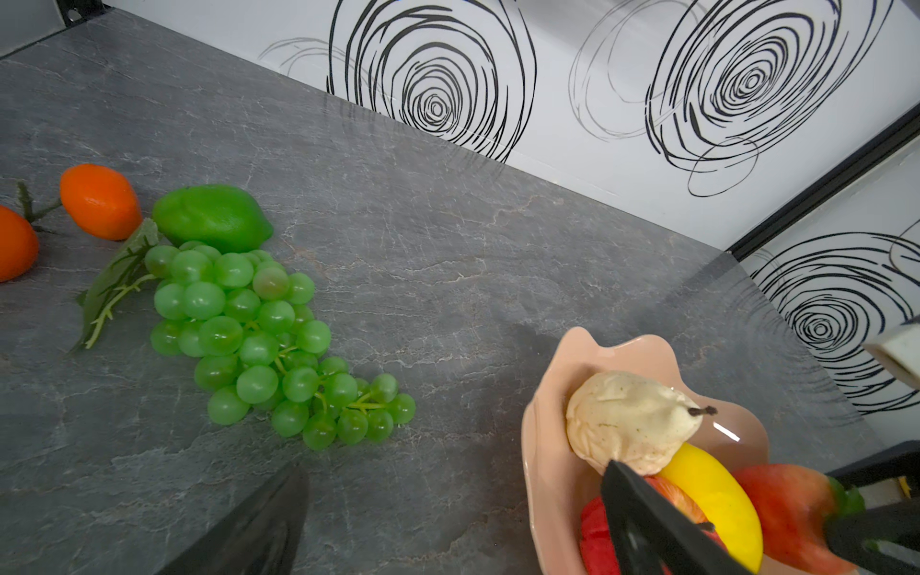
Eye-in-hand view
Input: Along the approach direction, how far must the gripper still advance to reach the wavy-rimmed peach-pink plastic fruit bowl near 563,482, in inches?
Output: Approx. 3.3 in
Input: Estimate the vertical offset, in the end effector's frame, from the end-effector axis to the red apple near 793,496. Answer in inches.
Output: 4.8 in down
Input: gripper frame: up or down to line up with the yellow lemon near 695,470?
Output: Down
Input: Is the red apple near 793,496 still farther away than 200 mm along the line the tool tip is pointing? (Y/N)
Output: N
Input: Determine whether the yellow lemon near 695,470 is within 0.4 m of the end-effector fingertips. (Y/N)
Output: Y
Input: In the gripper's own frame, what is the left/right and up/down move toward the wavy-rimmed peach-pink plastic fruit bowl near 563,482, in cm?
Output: 7.7 cm to the right, 12.6 cm down
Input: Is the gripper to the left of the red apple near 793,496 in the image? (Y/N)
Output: Y
